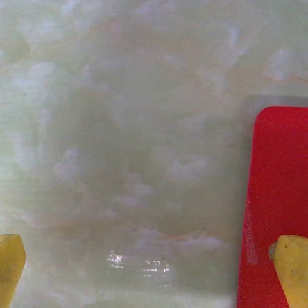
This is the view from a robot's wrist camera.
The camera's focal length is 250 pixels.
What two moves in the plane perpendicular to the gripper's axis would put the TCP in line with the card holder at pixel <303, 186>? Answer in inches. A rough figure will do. 2 inches to the right and 1 inch up
